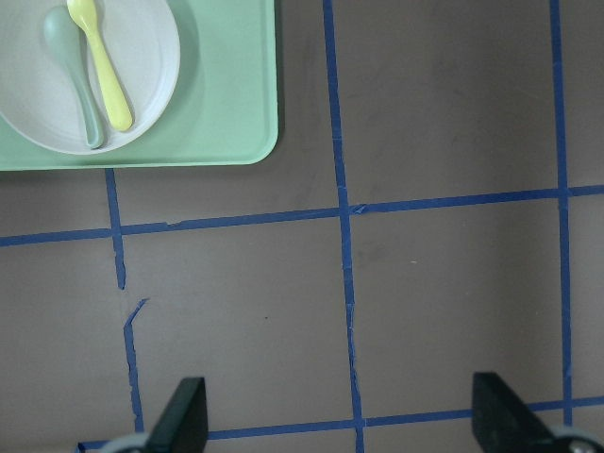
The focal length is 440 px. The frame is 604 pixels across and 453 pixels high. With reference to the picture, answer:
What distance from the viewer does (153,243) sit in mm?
474

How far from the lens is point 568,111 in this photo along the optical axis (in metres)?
0.47

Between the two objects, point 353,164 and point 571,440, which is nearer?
point 571,440

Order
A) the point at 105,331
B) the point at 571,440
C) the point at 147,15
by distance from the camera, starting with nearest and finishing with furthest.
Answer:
the point at 571,440, the point at 147,15, the point at 105,331

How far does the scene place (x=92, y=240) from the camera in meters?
0.47

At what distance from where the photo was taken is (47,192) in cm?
46.6

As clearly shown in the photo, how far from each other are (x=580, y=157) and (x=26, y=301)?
623 millimetres

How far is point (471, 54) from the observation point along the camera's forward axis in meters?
0.46

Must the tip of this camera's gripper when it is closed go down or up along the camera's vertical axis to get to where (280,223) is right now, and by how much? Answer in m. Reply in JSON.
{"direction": "up", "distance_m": 0.063}

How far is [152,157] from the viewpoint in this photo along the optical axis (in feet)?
1.52

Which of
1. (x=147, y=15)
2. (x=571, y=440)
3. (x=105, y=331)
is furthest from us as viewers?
(x=105, y=331)

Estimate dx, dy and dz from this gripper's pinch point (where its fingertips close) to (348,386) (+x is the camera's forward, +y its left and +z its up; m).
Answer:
(0.336, -0.039, -0.122)

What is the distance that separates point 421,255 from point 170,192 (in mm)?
281

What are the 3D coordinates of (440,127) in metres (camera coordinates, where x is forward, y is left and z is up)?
(0.466, -0.146, 0.107)

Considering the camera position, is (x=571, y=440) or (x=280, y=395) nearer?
(x=571, y=440)

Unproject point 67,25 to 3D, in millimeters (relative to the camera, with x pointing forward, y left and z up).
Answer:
(443, 240, 207)

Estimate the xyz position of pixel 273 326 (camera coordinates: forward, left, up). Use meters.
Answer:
(0.487, 0.033, -0.109)

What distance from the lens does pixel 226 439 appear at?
0.50 m

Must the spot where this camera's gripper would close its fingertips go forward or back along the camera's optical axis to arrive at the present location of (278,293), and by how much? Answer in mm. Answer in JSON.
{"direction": "forward", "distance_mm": 323}

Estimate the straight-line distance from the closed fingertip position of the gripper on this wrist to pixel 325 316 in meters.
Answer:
0.33

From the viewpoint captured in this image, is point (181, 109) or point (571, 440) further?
point (181, 109)

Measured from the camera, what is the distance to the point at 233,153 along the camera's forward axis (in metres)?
0.46

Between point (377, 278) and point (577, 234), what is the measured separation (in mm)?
225

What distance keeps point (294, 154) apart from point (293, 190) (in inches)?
1.50

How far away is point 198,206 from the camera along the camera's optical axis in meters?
0.47

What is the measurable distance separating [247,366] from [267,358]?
0.96 inches

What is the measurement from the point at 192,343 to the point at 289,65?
0.32 meters
